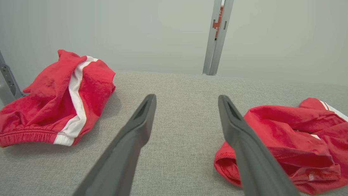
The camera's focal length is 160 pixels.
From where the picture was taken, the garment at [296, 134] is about 18.5cm away.
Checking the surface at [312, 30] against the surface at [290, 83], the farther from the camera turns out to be the surface at [312, 30].
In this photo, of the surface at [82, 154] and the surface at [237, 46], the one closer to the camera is the surface at [82, 154].
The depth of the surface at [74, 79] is 24.8cm.
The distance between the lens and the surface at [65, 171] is 20.5cm.
